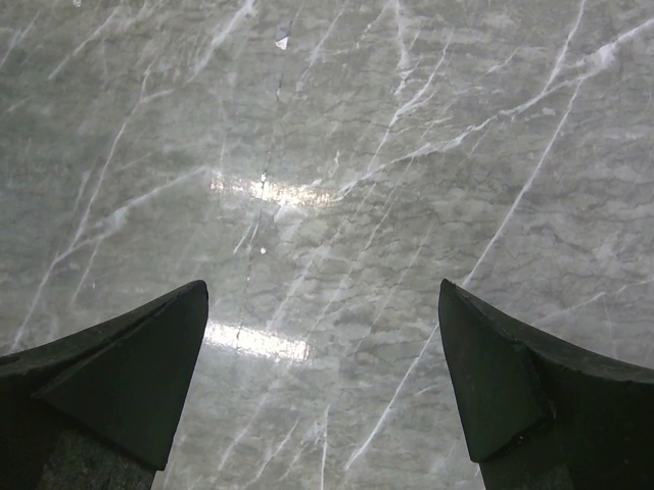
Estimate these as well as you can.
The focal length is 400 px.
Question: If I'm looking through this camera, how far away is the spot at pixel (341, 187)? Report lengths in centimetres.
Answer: 29.9 centimetres.

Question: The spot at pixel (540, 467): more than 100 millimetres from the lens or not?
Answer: no

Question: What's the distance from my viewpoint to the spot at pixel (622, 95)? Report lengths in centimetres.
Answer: Roughly 27.9 centimetres from the viewpoint.

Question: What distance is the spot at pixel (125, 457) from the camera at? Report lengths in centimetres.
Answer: About 9.3 centimetres.

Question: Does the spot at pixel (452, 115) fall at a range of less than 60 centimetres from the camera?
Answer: yes

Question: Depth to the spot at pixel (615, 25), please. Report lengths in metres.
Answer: 0.281 metres, roughly.

